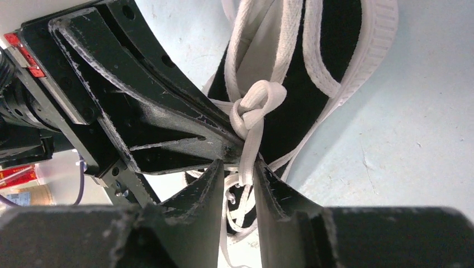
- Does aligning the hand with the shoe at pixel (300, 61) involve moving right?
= Yes.
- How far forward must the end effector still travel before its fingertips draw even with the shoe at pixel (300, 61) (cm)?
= 1.3
